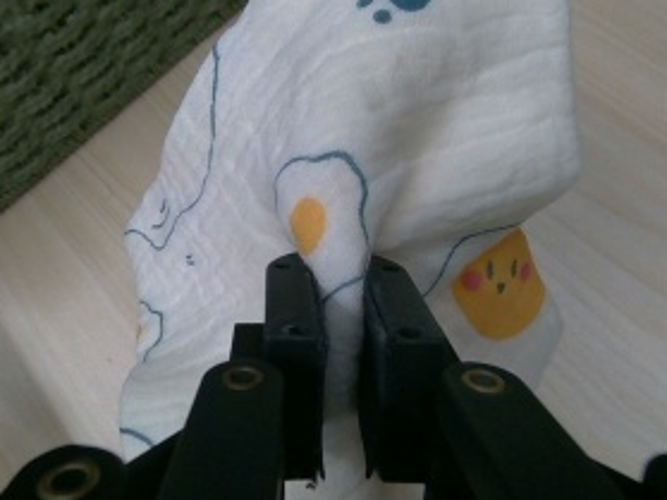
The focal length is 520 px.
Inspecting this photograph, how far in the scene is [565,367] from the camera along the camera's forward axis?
20.7 cm

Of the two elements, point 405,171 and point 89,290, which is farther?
point 89,290

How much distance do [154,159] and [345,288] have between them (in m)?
0.199

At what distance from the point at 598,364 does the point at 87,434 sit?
0.211 meters

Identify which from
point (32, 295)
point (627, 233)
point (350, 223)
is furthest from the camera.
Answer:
point (32, 295)

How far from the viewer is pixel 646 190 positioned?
223mm

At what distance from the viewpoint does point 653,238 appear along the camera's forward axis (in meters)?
0.217

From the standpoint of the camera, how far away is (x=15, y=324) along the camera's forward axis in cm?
23.6

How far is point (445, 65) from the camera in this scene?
0.086 metres

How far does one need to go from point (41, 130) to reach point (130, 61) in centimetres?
5.4

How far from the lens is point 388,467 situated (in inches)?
2.88

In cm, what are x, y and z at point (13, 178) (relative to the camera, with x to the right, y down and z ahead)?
(-15.8, -3.6, 24.1)

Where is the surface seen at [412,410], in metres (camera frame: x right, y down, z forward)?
(0.011, 0.022, 0.073)

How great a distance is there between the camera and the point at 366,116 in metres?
0.084

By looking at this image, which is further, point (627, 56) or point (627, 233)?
point (627, 56)

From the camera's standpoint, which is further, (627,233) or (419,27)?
(627,233)

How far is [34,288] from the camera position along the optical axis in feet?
0.786

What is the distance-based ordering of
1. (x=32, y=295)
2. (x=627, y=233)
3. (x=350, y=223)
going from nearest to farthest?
(x=350, y=223), (x=627, y=233), (x=32, y=295)

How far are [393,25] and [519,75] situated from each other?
0.022 m

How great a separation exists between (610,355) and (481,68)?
159 millimetres

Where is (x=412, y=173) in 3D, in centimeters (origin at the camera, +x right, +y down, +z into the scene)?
(1.3, -1.3, 8.8)

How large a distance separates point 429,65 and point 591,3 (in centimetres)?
21.0

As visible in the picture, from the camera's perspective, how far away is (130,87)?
253mm
